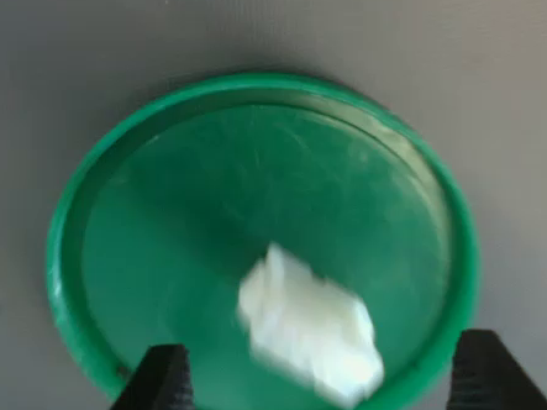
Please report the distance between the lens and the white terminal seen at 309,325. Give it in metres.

0.149

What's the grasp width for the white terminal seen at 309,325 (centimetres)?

2.1

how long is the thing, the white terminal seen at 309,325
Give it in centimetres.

3.6

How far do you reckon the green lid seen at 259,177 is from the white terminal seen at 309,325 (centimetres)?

3.1

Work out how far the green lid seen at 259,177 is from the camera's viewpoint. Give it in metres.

0.148

